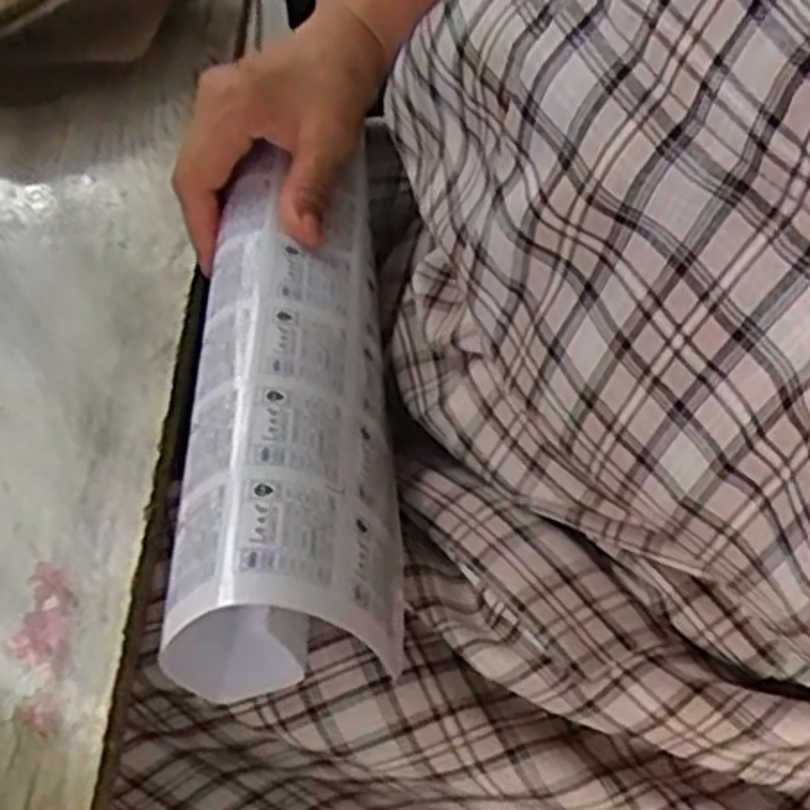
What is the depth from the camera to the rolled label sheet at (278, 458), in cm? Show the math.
Opposite edges: (268, 144), (264, 696)
Real size parallel to the image plane ≈ 22.6 cm
Size in pixels = √((268 − 264)² + (696 − 144)²) = 552 px
Focal length ≈ 1020 px
Distance from the camera = focal length × real size / size in pixels = 1020 × 22.6 / 552 = 41.8 cm
